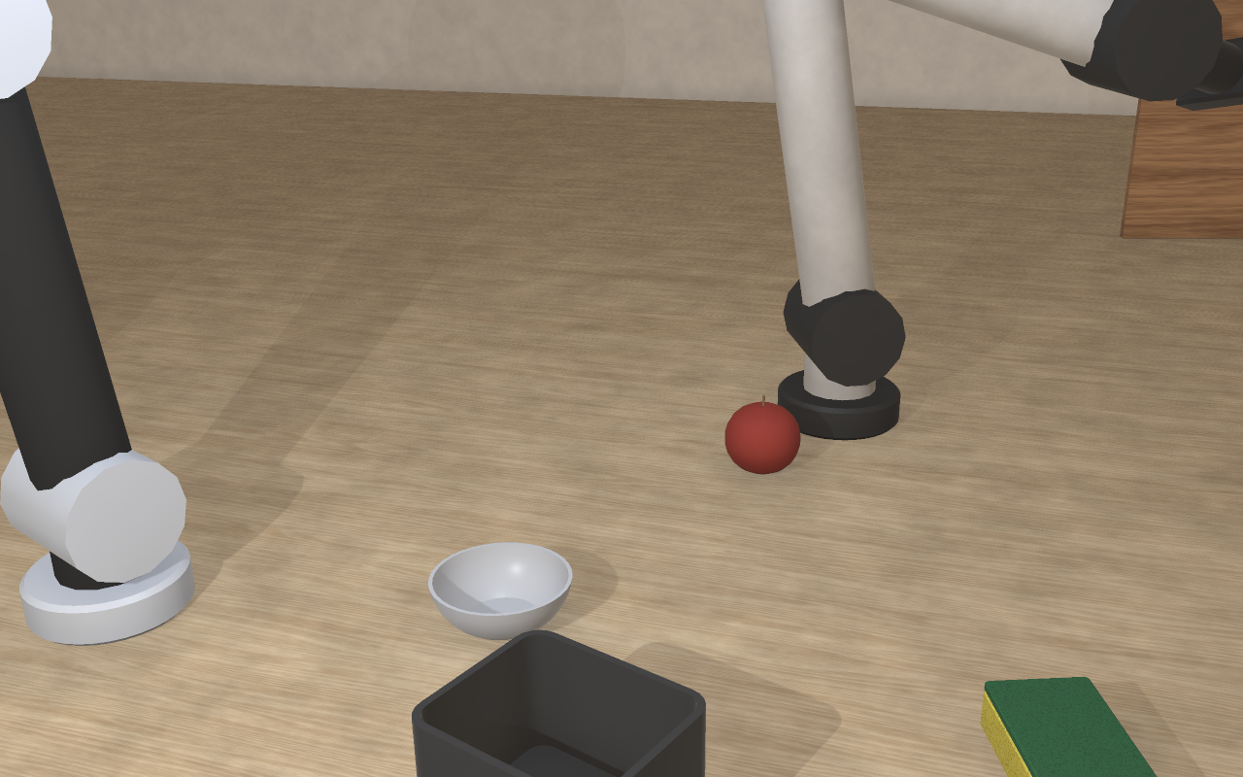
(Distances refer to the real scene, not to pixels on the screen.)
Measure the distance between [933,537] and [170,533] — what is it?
630 millimetres

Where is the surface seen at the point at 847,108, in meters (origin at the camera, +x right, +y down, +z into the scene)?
(0.214, -0.265, 1.173)

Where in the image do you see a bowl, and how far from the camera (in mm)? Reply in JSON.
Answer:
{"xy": [500, 589], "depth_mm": 989}

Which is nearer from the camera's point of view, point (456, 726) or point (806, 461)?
point (456, 726)

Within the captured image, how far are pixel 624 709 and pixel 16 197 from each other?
20.55 inches

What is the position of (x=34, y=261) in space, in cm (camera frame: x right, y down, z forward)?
(-39.9, -8.6, 84.4)

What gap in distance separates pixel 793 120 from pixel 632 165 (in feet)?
4.688

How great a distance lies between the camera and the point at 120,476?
0.913 metres

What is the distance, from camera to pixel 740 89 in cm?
335.4

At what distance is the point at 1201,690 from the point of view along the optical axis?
866 millimetres

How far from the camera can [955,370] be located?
1.451m

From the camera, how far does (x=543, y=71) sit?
351.3 cm

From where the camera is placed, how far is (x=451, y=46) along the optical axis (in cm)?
357.4

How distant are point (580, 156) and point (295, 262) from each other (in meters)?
0.915

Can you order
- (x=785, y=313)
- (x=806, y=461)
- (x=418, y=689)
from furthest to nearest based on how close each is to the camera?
1. (x=785, y=313)
2. (x=806, y=461)
3. (x=418, y=689)

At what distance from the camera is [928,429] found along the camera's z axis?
1292 millimetres

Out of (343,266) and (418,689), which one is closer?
(418,689)

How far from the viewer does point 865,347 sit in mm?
1242
